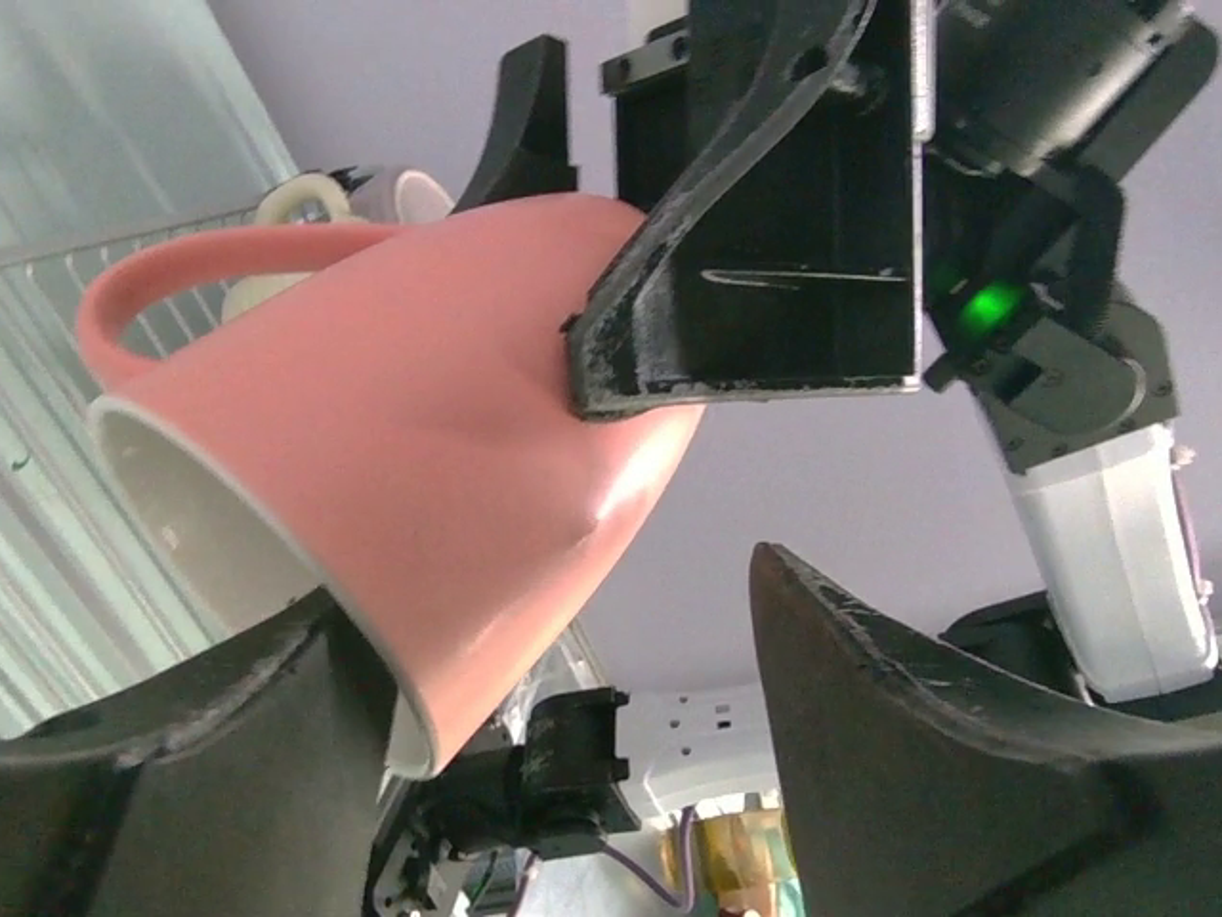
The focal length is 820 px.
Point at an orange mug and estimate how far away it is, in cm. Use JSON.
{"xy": [348, 449], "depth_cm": 10.8}
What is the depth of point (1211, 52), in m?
0.22
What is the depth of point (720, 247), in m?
0.15
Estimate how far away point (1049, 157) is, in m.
0.23
